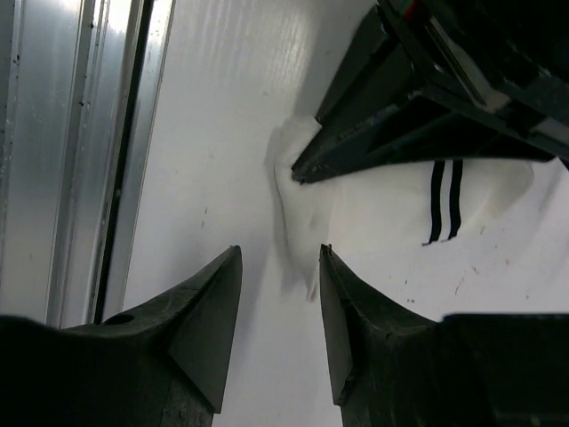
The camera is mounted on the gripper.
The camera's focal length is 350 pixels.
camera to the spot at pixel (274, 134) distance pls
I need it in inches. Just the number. 7.3
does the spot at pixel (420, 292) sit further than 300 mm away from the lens no
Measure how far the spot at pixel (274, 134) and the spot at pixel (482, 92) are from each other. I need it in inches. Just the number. 4.1
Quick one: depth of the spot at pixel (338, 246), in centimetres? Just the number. 21.3
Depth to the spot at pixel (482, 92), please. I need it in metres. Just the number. 0.104
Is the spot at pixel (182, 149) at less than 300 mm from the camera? yes
